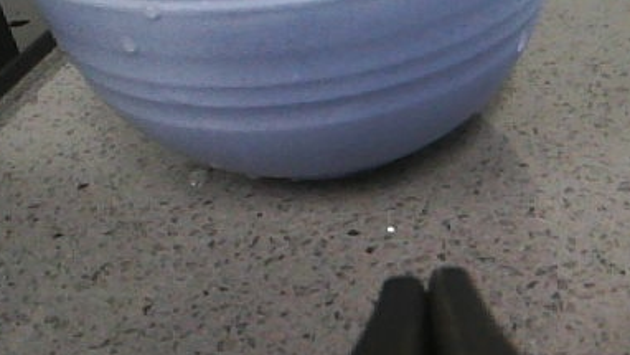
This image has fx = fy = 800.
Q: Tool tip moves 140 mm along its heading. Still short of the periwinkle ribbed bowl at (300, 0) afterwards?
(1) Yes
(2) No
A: 2
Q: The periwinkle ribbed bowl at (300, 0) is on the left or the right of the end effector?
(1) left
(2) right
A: 1
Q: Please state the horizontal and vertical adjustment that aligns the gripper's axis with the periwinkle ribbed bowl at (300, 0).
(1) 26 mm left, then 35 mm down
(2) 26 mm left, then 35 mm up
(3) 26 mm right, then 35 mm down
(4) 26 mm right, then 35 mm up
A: 2
